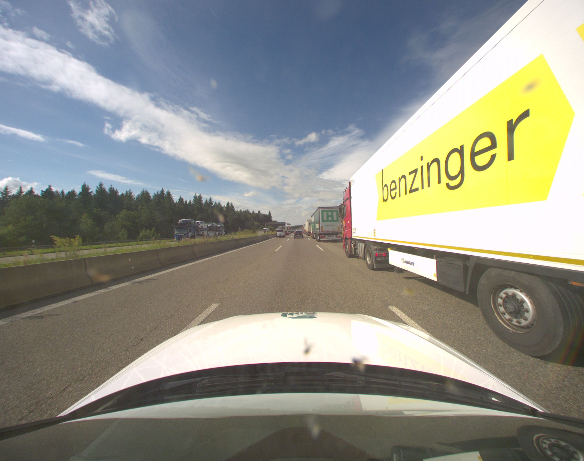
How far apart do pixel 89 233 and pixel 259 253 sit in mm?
89360

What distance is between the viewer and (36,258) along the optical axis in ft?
19.5

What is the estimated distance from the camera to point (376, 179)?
705cm

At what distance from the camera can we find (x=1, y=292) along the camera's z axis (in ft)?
16.1

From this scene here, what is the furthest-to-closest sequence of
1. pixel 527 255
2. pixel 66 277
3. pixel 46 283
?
1. pixel 66 277
2. pixel 46 283
3. pixel 527 255

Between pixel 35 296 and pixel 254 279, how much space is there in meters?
5.34

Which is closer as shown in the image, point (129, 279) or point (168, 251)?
point (129, 279)

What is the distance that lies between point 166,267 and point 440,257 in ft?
35.4

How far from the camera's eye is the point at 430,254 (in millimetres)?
6167

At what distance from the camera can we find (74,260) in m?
6.58

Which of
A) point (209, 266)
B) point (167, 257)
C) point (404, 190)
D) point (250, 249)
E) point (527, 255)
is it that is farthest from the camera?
point (250, 249)

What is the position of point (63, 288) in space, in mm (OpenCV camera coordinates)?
(-6431, 1633, 6045)

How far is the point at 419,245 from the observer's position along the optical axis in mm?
4658

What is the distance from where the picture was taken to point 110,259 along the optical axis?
7825mm

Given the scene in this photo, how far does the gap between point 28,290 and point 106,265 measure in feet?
7.69

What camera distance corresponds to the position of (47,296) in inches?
221

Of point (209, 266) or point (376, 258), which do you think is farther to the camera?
point (209, 266)

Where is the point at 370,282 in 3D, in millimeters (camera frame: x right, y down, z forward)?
(2086, 1482, 6145)

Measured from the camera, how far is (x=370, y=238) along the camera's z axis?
811cm

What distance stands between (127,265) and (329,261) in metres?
8.43

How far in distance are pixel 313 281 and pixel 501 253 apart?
4.35 m

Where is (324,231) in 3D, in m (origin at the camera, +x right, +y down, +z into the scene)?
(3.12, 0.29, 24.44)

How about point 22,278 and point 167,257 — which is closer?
point 22,278
